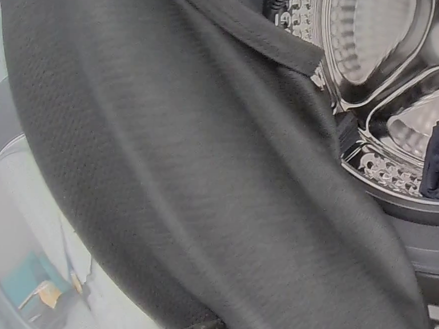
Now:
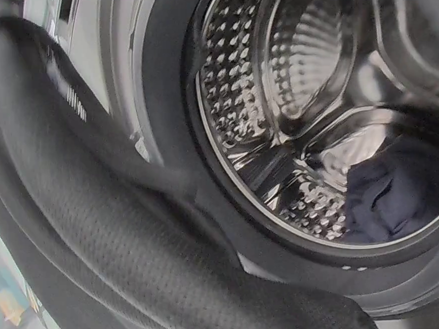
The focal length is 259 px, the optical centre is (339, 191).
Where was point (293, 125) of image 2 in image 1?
[357, 91]
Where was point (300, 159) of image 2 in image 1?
[363, 128]
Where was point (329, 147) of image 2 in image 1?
[398, 113]
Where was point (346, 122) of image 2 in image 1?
[419, 84]
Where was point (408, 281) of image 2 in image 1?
out of view
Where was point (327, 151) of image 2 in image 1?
[395, 117]
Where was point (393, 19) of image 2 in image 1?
out of view
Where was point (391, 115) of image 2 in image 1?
out of view
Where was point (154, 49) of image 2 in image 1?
out of view
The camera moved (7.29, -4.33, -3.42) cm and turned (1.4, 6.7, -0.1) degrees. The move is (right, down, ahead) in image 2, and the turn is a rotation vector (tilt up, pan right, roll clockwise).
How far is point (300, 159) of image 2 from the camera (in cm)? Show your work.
Same point in image 1: (363, 128)
Lens distortion: small
Corrected for the turn = (363, 128) rotated by (-1.4, -6.7, 0.1) degrees = (333, 135)
Disparity in x = 333 - 300 = 33 px
Pixels from centre = 333 - 339 = -6 px
Depth = (focal length * move right - pixels from centre * move ahead) / disparity = (259 * 7.29 - (-6) * (-3.42)) / 33 = (1888.11 - 20.52) / 33 = 1867.59 / 33 = 56.6 cm
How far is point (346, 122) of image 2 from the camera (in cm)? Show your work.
Same point in image 1: (419, 84)
Lens distortion: too large to triangulate
Depth ~ 46.1 cm
